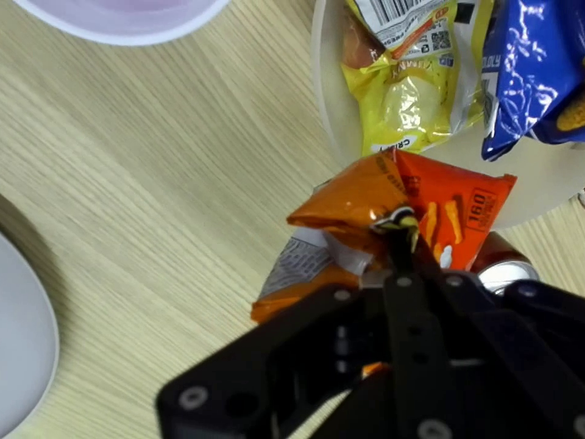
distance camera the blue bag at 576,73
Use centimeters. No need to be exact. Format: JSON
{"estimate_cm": 20}
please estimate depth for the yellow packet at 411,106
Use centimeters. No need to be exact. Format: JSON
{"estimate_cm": 25}
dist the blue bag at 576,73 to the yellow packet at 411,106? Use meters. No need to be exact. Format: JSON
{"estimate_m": 0.08}
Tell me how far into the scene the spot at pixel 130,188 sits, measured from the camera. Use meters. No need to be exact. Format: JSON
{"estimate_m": 0.30}
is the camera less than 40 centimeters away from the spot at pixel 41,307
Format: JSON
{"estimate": true}
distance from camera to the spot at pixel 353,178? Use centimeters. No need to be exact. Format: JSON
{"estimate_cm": 16}
